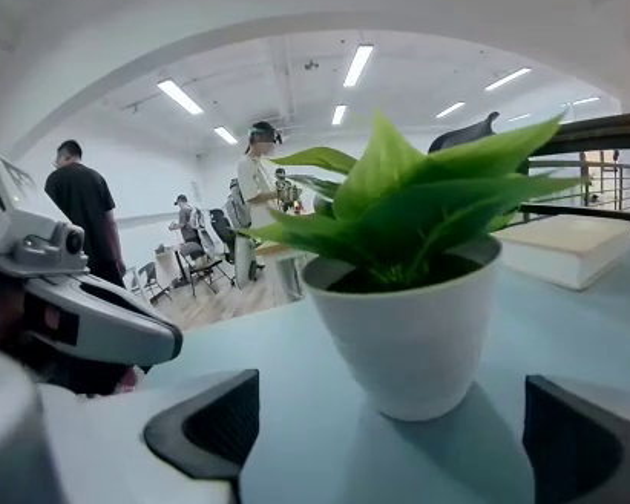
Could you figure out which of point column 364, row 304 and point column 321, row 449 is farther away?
Point column 321, row 449.

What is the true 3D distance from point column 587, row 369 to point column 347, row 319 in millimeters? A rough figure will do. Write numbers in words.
One hundred sixty-nine millimetres.

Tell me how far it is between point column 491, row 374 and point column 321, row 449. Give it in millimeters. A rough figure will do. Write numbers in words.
One hundred twenty-two millimetres.

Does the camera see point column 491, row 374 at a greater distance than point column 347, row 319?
Yes.

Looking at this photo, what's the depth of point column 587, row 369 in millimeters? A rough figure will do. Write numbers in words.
Seventy-one millimetres.

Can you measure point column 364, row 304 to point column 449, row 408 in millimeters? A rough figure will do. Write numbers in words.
Ninety-four millimetres.

